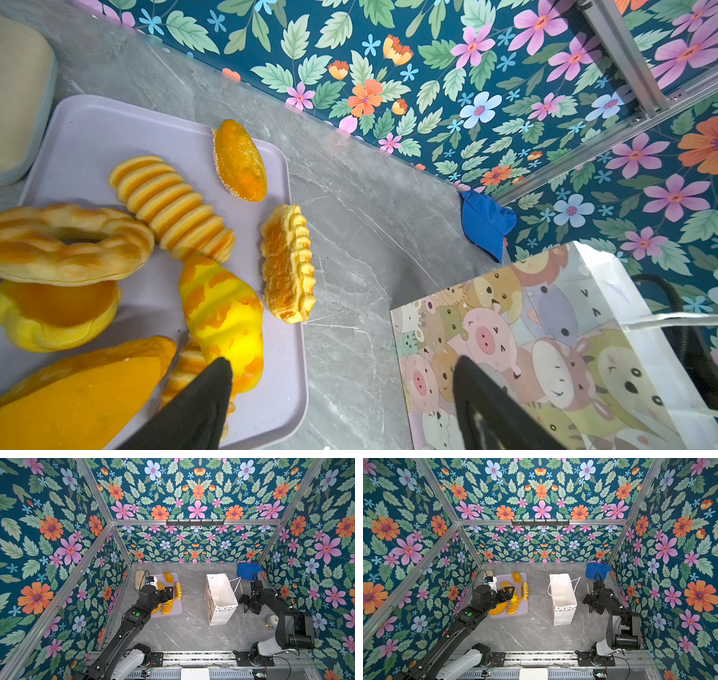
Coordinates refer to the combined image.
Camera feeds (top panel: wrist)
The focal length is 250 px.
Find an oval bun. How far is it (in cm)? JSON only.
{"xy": [240, 162], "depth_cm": 32.4}
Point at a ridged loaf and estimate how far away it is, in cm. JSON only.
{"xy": [174, 207], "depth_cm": 27.2}
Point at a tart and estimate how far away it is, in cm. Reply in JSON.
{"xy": [58, 316], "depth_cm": 18.0}
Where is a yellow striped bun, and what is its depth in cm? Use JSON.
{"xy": [221, 312], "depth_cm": 21.9}
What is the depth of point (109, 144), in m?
0.30
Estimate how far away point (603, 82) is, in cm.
53.4
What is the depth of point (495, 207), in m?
0.70
